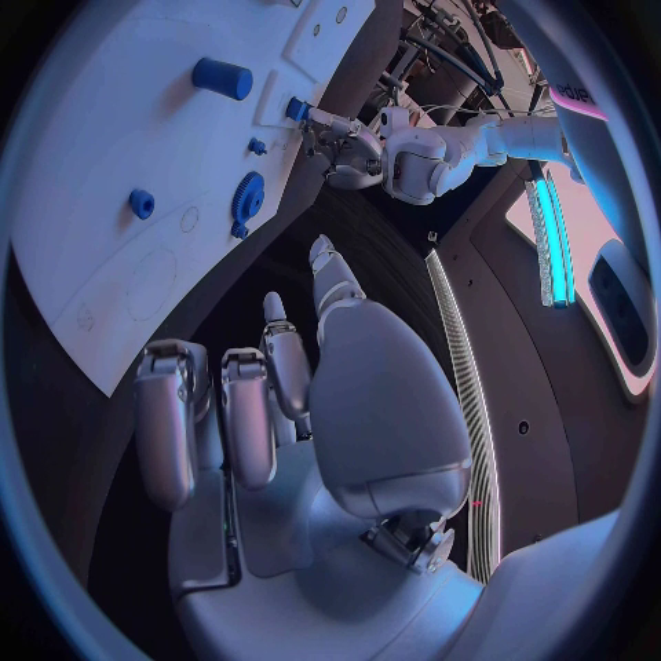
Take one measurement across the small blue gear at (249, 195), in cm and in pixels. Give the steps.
Actual size: about 7.6 cm
Edge pixels: (234, 234), (258, 174)
Size in pixels = sqrt((258 - 234)^2 + (234 - 174)^2) = 65 px
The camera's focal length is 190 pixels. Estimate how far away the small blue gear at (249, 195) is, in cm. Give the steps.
Depth = focal length * actual size / size in pixels = 190 * 7.6 / 65 = 22.2 cm
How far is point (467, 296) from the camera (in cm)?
169.6
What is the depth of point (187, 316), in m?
0.24
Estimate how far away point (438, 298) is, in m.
2.06
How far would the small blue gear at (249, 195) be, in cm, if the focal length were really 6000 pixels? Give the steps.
Depth = focal length * actual size / size in pixels = 6000 * 7.6 / 65 = 701.5 cm
